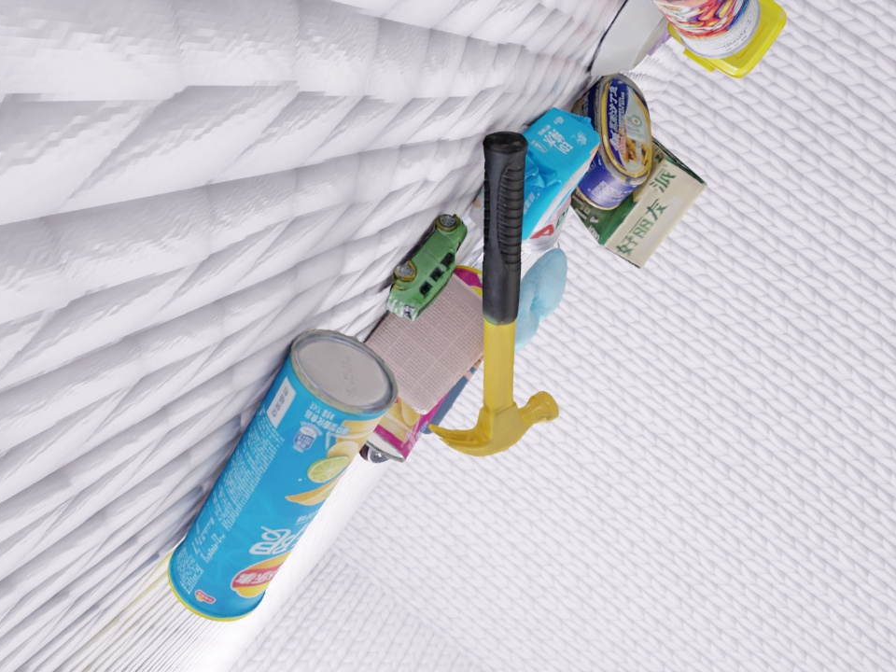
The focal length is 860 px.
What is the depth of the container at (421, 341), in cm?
76.3
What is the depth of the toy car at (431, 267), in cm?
65.5
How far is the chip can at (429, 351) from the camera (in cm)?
89.8
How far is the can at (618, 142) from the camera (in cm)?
87.6
